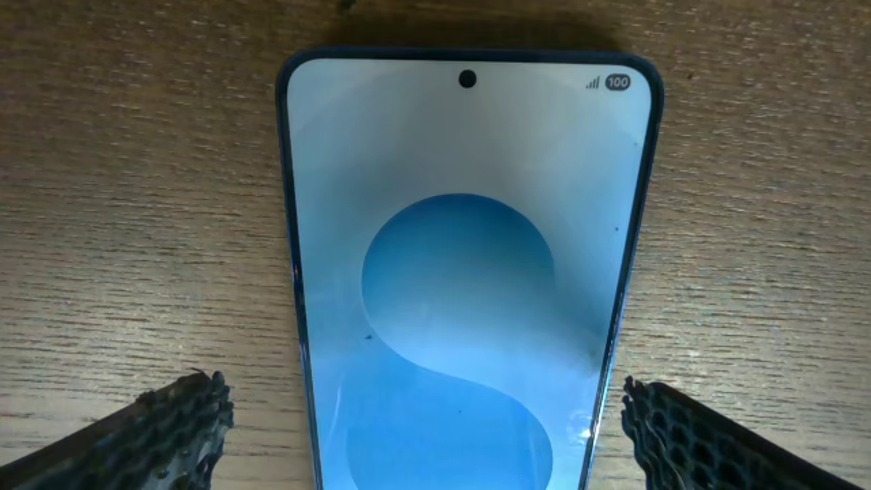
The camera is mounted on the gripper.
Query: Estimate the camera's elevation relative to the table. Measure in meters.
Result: Around 0.103 metres
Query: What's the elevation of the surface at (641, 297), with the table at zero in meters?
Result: Around 0.000 metres
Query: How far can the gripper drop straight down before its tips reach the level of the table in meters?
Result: Around 0.025 metres
